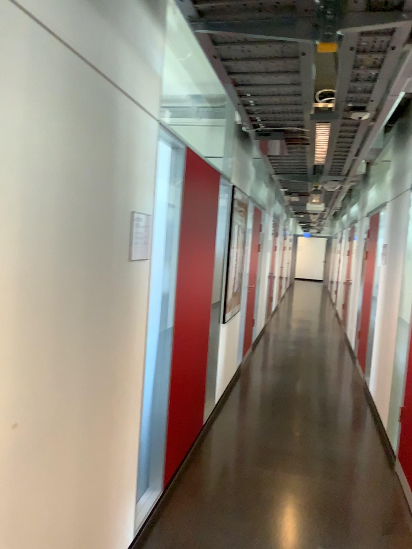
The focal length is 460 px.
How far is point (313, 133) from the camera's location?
289 cm

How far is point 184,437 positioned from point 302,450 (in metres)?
1.02

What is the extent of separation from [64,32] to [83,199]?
0.50 meters

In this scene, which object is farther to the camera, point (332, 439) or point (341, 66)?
point (332, 439)

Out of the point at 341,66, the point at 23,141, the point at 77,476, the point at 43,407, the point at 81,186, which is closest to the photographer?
the point at 23,141

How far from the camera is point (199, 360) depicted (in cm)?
343

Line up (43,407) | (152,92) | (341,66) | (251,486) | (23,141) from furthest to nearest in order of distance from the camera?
(251,486) > (152,92) > (341,66) > (43,407) > (23,141)

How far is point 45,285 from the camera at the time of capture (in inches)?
52.8

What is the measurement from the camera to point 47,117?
4.21ft

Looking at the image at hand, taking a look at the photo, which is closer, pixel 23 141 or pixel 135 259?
pixel 23 141

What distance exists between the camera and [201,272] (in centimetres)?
332

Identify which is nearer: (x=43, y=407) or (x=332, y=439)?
(x=43, y=407)

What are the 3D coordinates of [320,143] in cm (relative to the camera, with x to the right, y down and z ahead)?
(79, -86, 314)

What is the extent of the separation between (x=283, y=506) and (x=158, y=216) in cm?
191

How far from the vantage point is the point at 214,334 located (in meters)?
3.85

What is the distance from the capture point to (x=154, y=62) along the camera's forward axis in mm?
2016

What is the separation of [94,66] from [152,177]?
730 mm

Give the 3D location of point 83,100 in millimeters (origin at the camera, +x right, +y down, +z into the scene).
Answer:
(-390, -539, 1469)

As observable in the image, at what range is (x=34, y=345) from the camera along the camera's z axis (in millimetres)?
1309

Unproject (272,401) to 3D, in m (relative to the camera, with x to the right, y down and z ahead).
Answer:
(0.68, 1.33, 4.59)

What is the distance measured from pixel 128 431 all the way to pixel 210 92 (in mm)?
3180

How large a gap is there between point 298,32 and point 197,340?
2.25m

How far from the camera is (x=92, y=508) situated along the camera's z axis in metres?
1.79
